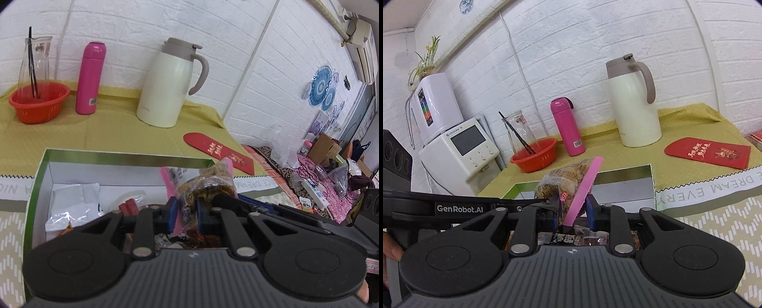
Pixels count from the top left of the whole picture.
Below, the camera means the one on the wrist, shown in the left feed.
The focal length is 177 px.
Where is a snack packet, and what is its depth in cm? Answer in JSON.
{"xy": [206, 182], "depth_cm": 15.2}
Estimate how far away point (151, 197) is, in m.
0.28
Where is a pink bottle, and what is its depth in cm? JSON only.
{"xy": [91, 76], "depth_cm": 35.2}
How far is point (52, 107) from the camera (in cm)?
29.6
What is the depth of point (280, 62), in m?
0.66
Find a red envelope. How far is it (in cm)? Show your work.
Position in the image: (220, 151)
Opposite edges: (185, 134), (254, 169)
Size in pixels = √((254 − 185)² + (169 − 134)²) = 77 px
Physical size ≈ 22.7 cm
Distance from the camera = focal length × physical size ÷ size in pixels = 177 × 22.7 ÷ 77 = 52.2 cm
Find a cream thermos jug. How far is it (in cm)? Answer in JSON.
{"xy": [170, 82], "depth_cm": 43.5}
